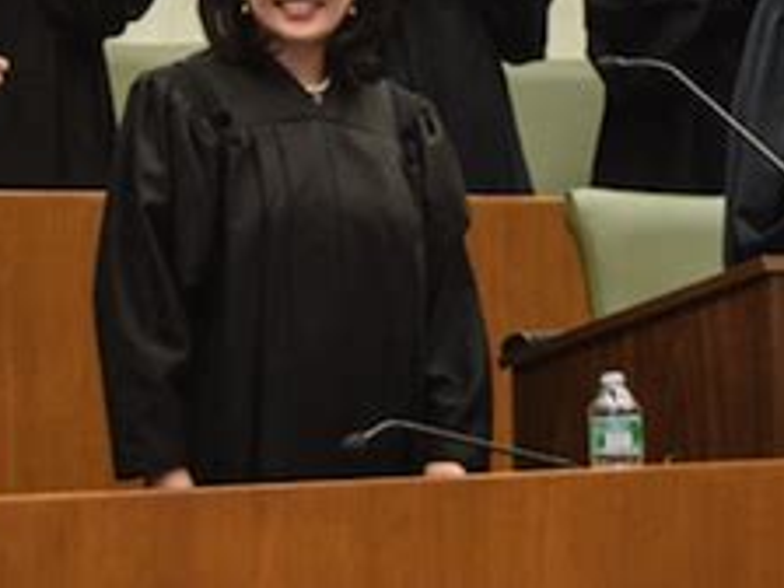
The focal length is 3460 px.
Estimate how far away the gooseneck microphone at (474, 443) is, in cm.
468.0
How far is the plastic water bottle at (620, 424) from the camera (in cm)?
487.9
